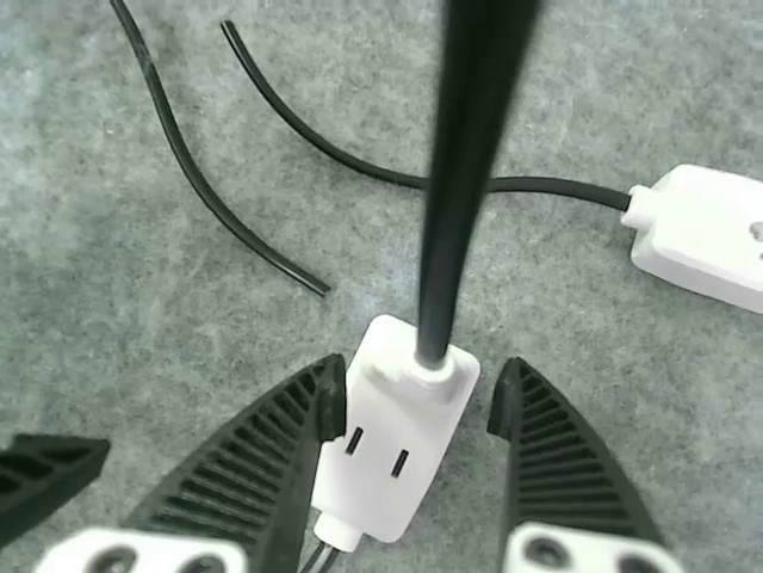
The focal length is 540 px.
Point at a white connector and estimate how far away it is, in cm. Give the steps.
Location: (377, 470)
Opposite edges: (336, 546), (417, 364)
Size in pixels = sqrt((417 - 336)^2 + (546 - 364)^2) = 199 px
True size ≈ 5.2 cm
Depth = focal length * true size / size in pixels = 540 * 5.2 / 199 = 14.1 cm
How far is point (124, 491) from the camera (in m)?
0.14
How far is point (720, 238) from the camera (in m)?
0.14
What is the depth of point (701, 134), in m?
0.17
